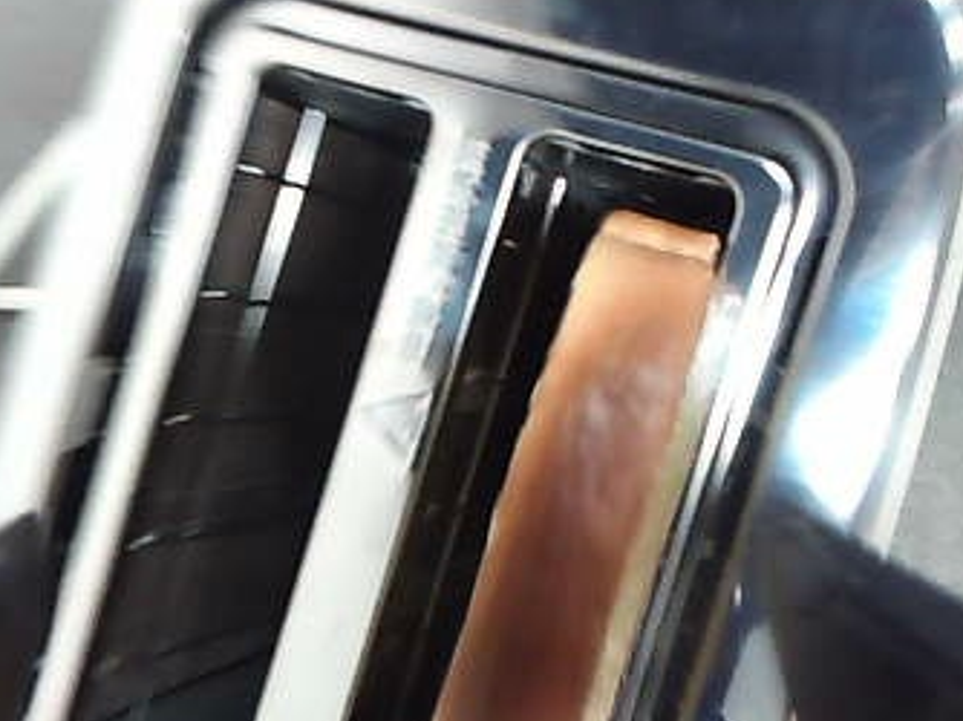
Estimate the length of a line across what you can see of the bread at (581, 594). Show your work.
Actual size ≈ 2.5 cm
Edges: (484, 564), (641, 613)
Apparent size = √((641 − 484)² + (613 − 564)²) = 164 px
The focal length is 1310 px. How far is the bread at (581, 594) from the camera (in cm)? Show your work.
Depth = focal length × actual size / apparent size = 1310 × 2.5 / 164 = 20.0 cm
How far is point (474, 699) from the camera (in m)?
0.21
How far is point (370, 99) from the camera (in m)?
0.24
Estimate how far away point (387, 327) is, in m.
0.23
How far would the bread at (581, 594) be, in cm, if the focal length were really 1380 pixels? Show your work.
Depth = focal length × actual size / apparent size = 1380 × 2.5 / 164 = 21.0 cm
